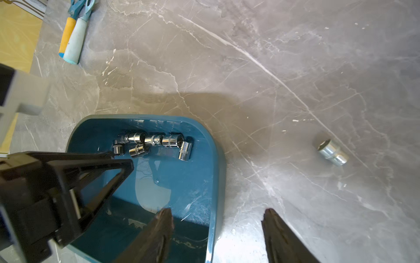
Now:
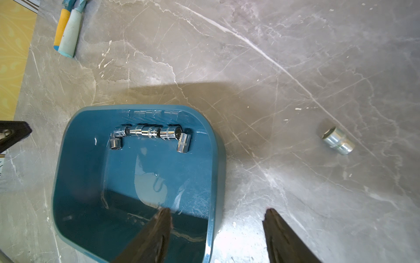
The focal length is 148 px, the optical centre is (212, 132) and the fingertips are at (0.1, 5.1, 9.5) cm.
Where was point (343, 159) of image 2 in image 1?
[338, 169]
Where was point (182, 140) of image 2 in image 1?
[184, 148]
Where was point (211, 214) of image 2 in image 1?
[213, 220]
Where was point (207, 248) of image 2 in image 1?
[208, 254]
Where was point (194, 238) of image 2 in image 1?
[195, 244]
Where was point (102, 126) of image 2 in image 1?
[105, 133]
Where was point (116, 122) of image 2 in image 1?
[119, 129]
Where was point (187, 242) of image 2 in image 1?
[187, 249]
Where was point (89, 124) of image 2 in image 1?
[93, 131]
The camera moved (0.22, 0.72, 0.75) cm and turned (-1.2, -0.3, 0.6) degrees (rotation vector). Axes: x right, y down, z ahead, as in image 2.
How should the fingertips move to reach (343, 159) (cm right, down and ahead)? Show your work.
In image 1: (338, 169)
Lens distortion: small
Without the rotation = (338, 169) rotated by (1.2, 0.3, -0.6) degrees = (339, 165)
Parallax in y = 165 − 159 = 6 px, too small to triangulate
Estimated depth ≈ 15.3 cm
Right of the camera ≈ 13.6 cm
Down from the camera ≈ 2.6 cm
Offset = (right, down, depth) − fingertips = (13.6, 2.6, 15.3) − (0.1, 5.1, 9.5) = (13.5, -2.5, 5.8) cm
Is that point where the fingertips would close? no
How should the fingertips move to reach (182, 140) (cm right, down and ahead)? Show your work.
In image 1: (184, 148)
Lens distortion: small
Without the rotation = (184, 148) rotated by (1.2, 0.3, -0.6) degrees = (185, 145)
Parallax in y = 145 − 140 = 5 px, too small to triangulate
Estimated depth ≈ 20.4 cm
Right of the camera = (x − centre x) × depth ÷ focal length = (182 − 212) × 20.4 ÷ 148 = -4.1 cm
Down from the camera = (y − centre y) × depth ÷ focal length = (140 − 132) × 20.4 ÷ 148 = 1.1 cm
Offset = (right, down, depth) − fingertips = (-4.1, 1.1, 20.4) − (0.1, 5.1, 9.5) = (-4.2, -4.0, 10.9) cm
Is that point where the fingertips would close? no
